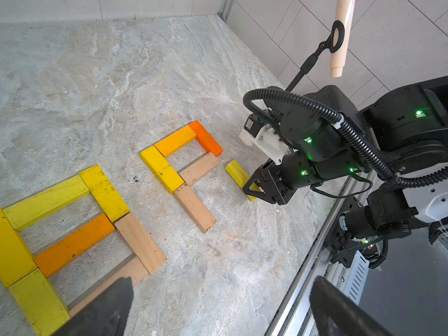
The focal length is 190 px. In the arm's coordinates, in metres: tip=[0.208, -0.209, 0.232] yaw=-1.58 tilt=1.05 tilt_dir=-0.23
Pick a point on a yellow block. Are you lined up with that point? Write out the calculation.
Yellow block: pixel (43, 307)
Where the gripper would land, going straight down: (165, 291)
Gap right in the image: about -0.135 m
Gap up in the image: about -0.016 m
Image right, in the arm's axes = (cos(yaw), sin(yaw)) = (cos(-1.58), sin(-1.58)) = (-0.009, -1.000)
Image up, in the arm's axes = (-sin(yaw), cos(yaw)) = (1.000, -0.009)
Move = gap right * image right + gap up * image up = -0.135 * (-0.009, -1.000) + (-0.016) * (1.000, -0.009) = (-0.015, 0.135) m
Target = tip + move = (0.208, -0.209) + (-0.015, 0.135) = (0.193, -0.074) m
Length of the move = sqrt((-0.015)^2 + 0.135^2) = 0.136 m
Lined up (within 0.02 m)? 0.136 >= 0.02, so no
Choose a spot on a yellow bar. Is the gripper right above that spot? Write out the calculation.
Yellow bar: pixel (45, 203)
Where the gripper would land, going straight down: (165, 291)
Gap right in the image: about -0.174 m
Gap up in the image: about 0.095 m
Image right, in the arm's axes = (cos(yaw), sin(yaw)) = (cos(-1.58), sin(-1.58)) = (-0.009, -1.000)
Image up, in the arm's axes = (-sin(yaw), cos(yaw)) = (1.000, -0.009)
Move = gap right * image right + gap up * image up = -0.174 * (-0.009, -1.000) + 0.095 * (1.000, -0.009) = (0.097, 0.173) m
Target = tip + move = (0.208, -0.209) + (0.097, 0.173) = (0.305, -0.036) m
Length of the move = sqrt(0.097^2 + 0.173^2) = 0.198 m
Lined up (within 0.02 m)? 0.198 >= 0.02, so no
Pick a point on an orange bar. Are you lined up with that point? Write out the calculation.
Orange bar: pixel (84, 238)
Where the gripper would land, going straight down: (165, 291)
Gap right in the image: about -0.117 m
Gap up in the image: about 0.057 m
Image right, in the arm's axes = (cos(yaw), sin(yaw)) = (cos(-1.58), sin(-1.58)) = (-0.009, -1.000)
Image up, in the arm's axes = (-sin(yaw), cos(yaw)) = (1.000, -0.009)
Move = gap right * image right + gap up * image up = -0.117 * (-0.009, -1.000) + 0.057 * (1.000, -0.009) = (0.058, 0.116) m
Target = tip + move = (0.208, -0.209) + (0.058, 0.116) = (0.266, -0.093) m
Length of the move = sqrt(0.058^2 + 0.116^2) = 0.130 m
Lined up (within 0.02 m)? 0.130 >= 0.02, so no
